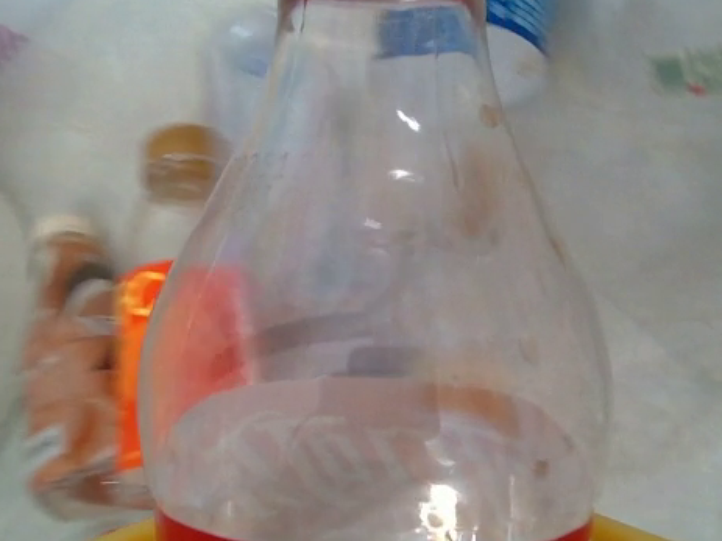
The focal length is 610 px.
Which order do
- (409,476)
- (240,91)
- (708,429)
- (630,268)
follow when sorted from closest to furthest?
(409,476) < (708,429) < (630,268) < (240,91)

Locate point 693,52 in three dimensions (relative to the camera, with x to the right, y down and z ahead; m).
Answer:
(0.084, -0.055, 0.159)

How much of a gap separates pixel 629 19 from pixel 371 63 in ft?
0.548

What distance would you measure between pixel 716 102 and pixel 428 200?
0.166 m

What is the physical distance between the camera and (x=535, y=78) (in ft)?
0.611

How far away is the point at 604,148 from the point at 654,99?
0.82 inches

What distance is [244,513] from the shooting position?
5.2cm

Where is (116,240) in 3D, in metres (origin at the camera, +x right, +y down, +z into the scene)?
(-0.137, -0.016, 0.344)

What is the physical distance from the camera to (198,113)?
0.326 m

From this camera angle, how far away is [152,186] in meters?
0.269

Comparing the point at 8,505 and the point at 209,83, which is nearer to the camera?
the point at 209,83

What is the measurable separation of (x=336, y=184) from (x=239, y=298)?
0.051ft

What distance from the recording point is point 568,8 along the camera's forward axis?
21.8 centimetres

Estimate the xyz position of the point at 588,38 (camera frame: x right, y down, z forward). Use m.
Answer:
(0.077, -0.079, 0.213)

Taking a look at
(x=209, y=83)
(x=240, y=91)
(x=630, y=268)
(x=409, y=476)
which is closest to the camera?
(x=409, y=476)

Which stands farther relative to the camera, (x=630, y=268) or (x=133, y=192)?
(x=133, y=192)

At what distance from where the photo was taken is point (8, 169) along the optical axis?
0.433 metres

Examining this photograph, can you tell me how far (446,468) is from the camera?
0.054 meters

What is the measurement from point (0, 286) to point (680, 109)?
360 millimetres

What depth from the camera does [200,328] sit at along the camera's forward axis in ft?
0.212

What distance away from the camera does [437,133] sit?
6.6cm

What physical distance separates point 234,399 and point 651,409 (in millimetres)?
157

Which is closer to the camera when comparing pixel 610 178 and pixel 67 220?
pixel 610 178
